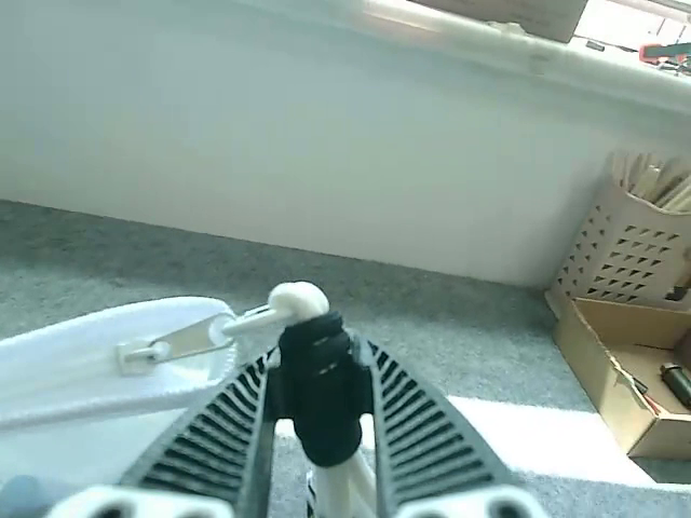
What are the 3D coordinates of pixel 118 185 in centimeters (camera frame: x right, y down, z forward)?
(-26.5, -8.2, 53.7)

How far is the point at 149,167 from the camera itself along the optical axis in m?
0.528

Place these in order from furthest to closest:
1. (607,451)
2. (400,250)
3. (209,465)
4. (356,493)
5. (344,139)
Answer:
(400,250)
(344,139)
(607,451)
(356,493)
(209,465)

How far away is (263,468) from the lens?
0.094 m

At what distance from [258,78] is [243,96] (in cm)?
2.4

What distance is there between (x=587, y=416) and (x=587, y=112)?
0.996 ft

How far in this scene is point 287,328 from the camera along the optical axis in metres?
0.123

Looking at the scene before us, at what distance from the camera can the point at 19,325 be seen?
0.391m

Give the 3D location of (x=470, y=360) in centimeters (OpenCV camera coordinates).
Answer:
(11.0, 10.0, 47.9)

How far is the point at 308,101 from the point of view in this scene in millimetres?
496

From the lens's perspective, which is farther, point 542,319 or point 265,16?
point 542,319

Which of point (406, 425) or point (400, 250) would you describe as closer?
point (406, 425)

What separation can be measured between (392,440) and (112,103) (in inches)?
20.12

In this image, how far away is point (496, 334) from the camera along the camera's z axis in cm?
52.8

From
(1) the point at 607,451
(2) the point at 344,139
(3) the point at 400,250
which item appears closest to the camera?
(1) the point at 607,451

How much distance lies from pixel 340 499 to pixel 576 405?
403 millimetres

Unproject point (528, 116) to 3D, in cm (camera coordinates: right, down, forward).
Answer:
(17.5, -14.9, 50.5)

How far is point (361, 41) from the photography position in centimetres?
46.3

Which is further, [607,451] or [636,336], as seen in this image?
[636,336]

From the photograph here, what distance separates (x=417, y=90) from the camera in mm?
489

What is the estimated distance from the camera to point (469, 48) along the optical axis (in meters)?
0.468

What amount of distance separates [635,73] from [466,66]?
17.4cm

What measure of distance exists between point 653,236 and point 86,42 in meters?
0.615
